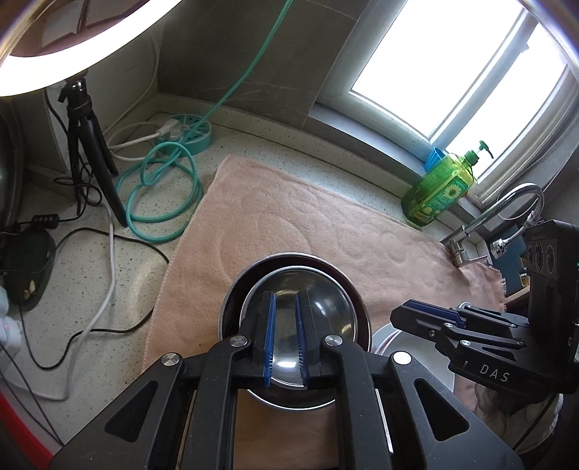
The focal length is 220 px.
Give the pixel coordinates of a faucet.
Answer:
(491,213)

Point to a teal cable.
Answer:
(163, 202)

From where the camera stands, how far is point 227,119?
1.389ft

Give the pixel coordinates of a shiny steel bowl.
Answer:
(325, 311)

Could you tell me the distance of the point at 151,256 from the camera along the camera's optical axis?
0.837 ft

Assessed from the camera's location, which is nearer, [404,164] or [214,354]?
[214,354]

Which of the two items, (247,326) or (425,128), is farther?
(425,128)

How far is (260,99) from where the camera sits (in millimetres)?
392

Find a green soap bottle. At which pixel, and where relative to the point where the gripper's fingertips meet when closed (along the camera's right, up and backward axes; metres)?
(438, 188), offset (0.346, 0.153, -0.279)

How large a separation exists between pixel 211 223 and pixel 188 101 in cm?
33.2

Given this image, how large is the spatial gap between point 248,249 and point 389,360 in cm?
22.5

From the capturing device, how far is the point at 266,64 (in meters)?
0.326

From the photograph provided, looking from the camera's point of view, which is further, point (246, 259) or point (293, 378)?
point (246, 259)

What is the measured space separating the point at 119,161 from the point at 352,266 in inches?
17.27

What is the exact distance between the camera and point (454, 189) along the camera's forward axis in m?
0.385

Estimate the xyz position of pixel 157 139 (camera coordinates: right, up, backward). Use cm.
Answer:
(-22.4, 17.8, -31.6)

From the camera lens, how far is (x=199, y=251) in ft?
0.810

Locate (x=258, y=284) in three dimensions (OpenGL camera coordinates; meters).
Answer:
(-0.022, -0.037, -0.181)

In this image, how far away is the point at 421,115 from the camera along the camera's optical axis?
476 millimetres

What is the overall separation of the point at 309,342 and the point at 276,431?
19.6cm

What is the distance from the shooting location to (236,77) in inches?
13.87

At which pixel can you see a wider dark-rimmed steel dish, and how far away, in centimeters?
[253, 269], 18.5 centimeters
